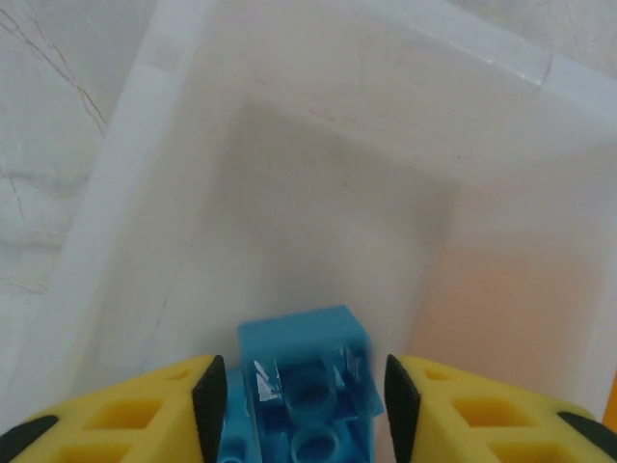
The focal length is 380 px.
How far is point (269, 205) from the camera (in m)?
0.150
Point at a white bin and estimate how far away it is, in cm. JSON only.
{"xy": [392, 159], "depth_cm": 15.5}
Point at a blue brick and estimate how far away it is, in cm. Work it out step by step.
Pixel: (311, 391)
Opposite edges: (248, 403), (372, 380)
Size in the image = √((372 − 248)² + (403 − 380)²) = 126 px
Actual size ≈ 3.8 cm
Depth = focal length × actual size ÷ size in the image = 380 × 3.8 ÷ 126 = 11.5 cm
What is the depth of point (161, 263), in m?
0.144
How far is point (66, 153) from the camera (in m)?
0.140
